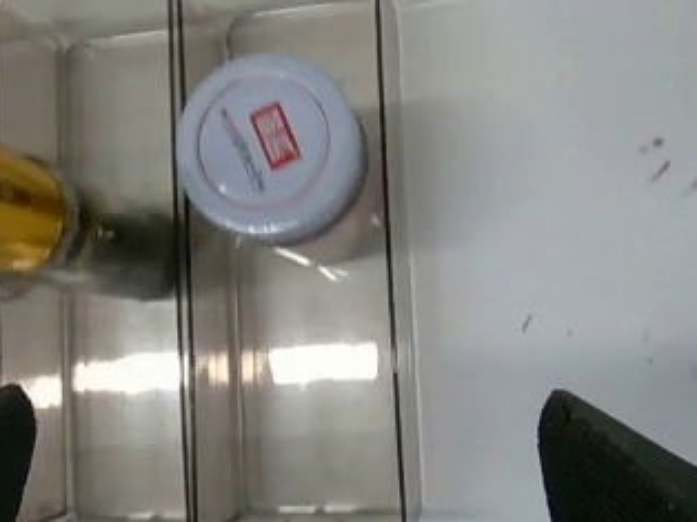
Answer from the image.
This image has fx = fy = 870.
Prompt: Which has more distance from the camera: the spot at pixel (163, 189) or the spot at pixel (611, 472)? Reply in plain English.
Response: The spot at pixel (163, 189) sits farther back.

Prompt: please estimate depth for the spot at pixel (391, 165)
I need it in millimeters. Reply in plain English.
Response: It's 377 mm away.

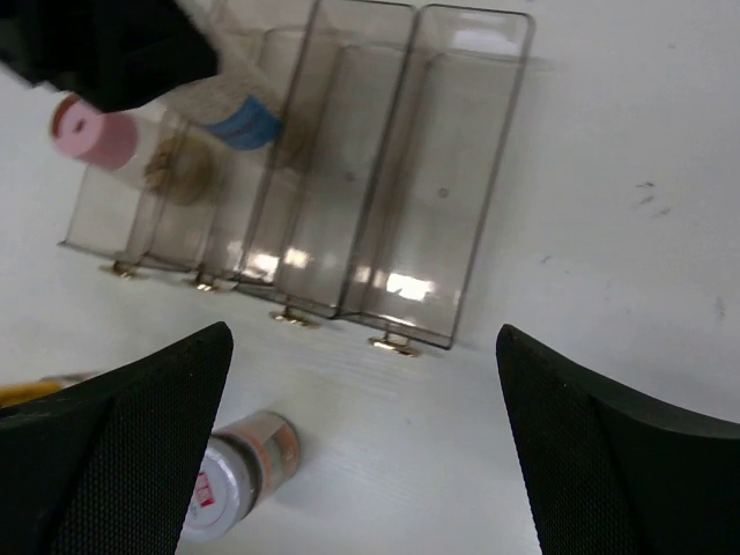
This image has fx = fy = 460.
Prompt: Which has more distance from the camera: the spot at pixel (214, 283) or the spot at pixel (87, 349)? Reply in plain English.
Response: The spot at pixel (87, 349) sits farther back.

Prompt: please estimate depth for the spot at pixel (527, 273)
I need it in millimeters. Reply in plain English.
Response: It's 339 mm away.

